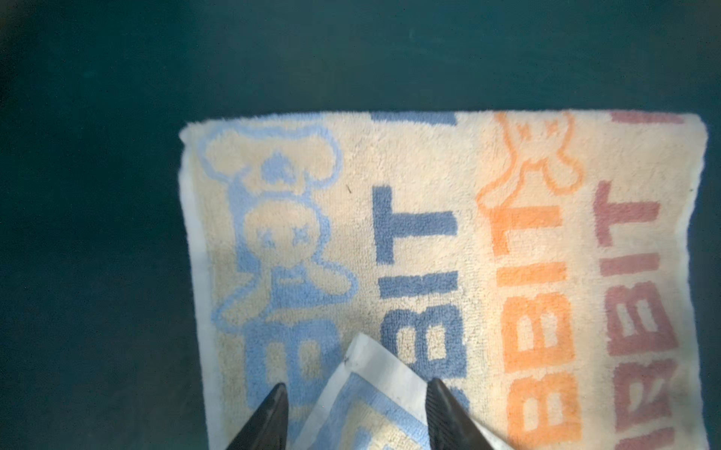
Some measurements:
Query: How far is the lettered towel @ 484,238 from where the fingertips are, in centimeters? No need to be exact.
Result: About 9 cm
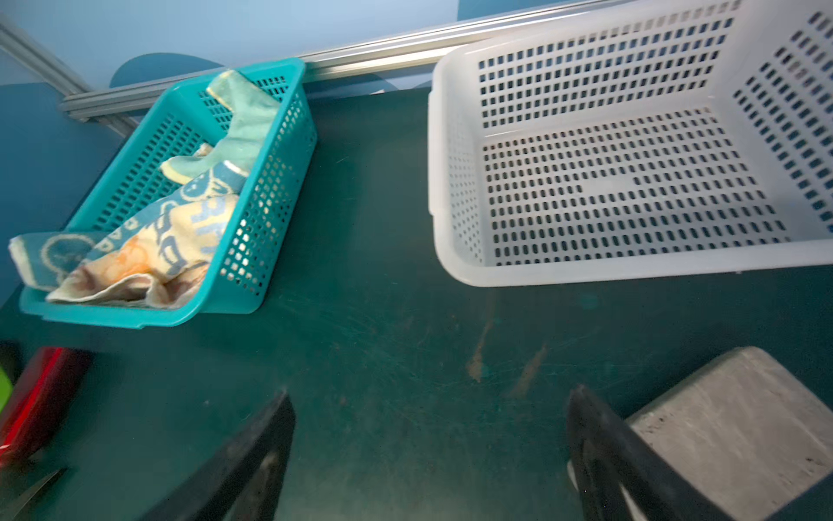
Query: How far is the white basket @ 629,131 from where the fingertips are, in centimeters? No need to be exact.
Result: About 38 cm
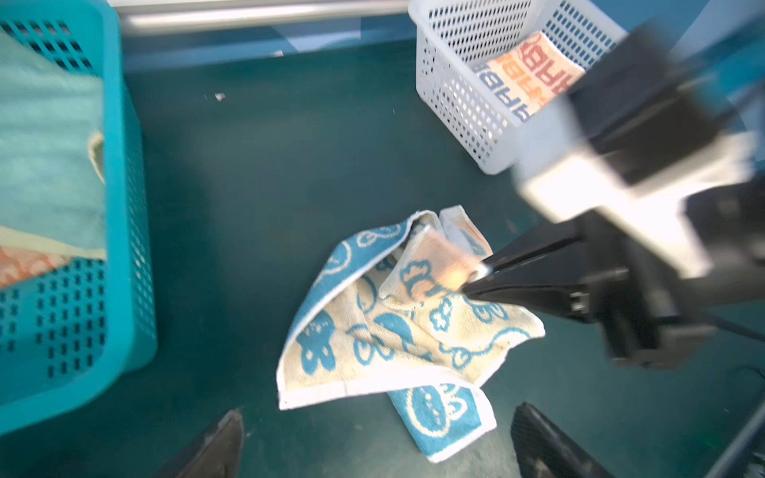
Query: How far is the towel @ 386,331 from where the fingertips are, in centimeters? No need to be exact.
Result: About 19 cm
